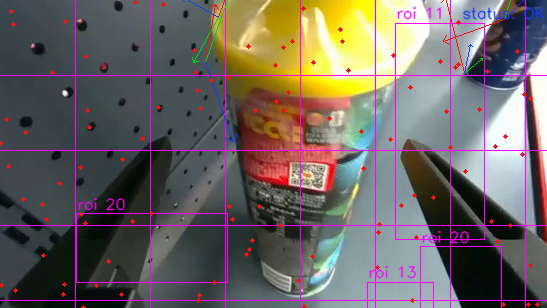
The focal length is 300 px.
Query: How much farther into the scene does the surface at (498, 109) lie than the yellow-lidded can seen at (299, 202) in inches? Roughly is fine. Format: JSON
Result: {"estimate_in": 9}
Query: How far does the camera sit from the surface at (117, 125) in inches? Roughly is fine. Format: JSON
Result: {"estimate_in": 8}
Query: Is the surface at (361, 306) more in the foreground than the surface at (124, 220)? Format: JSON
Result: {"estimate": false}
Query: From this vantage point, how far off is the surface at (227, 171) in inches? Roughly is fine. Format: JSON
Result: {"estimate_in": 13}
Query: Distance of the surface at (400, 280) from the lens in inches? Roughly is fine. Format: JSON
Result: {"estimate_in": 10}
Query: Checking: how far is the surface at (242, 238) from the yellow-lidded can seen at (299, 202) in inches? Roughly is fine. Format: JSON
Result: {"estimate_in": 6}
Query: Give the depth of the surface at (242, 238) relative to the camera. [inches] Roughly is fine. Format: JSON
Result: {"estimate_in": 11}
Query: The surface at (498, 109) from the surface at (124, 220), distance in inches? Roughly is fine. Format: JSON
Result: {"estimate_in": 17}
